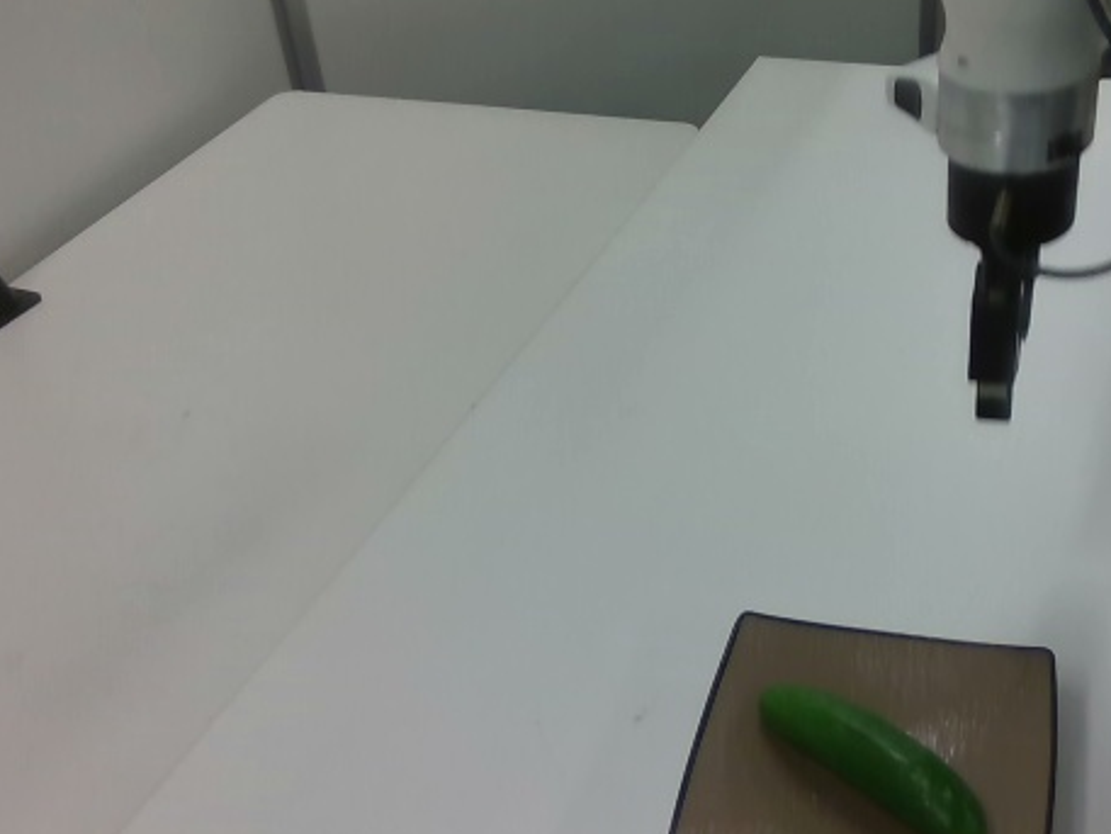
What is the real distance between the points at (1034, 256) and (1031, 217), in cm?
6.5
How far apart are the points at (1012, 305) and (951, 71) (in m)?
0.137
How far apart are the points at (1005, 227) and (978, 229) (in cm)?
1.7
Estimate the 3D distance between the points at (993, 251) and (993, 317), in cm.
4.1
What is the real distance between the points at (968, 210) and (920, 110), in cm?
6.8
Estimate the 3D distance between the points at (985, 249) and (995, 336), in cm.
5.2
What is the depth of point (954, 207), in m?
0.878
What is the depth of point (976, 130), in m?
0.823
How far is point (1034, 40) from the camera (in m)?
0.784
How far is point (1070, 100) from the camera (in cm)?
80.8
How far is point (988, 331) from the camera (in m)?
0.868
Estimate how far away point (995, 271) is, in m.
0.879
